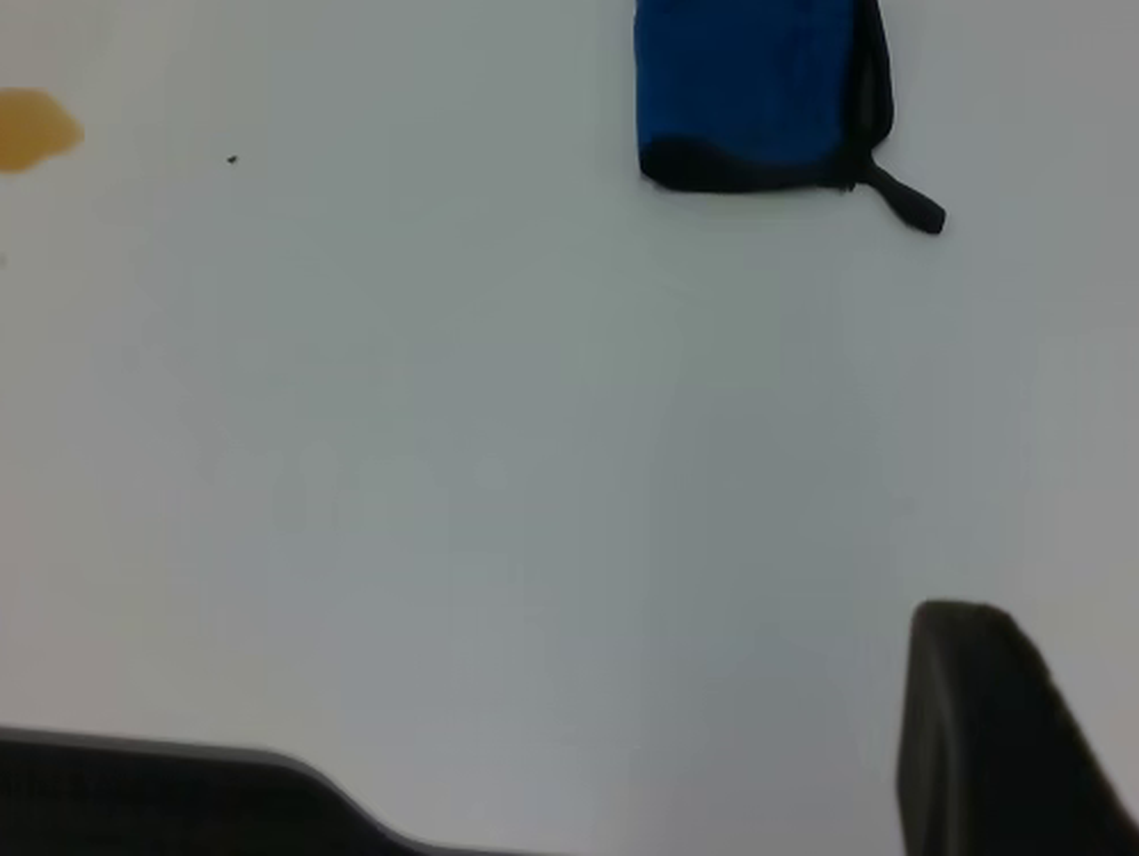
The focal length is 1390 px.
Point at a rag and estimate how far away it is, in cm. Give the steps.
Location: (755, 74)
Edge pixels: (636, 89), (892, 101)
Span in pixels = sqrt((892 - 636)**2 + (101 - 89)**2) = 256 px
Real span ~ 11.0 cm
Depth = focal length * real span / span in pixels = 1390 * 11.0 / 256 = 59.7 cm
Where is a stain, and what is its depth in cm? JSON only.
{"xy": [1, 133], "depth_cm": 59.5}
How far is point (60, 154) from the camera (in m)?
0.59
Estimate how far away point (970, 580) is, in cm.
49.5
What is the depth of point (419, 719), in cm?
46.7
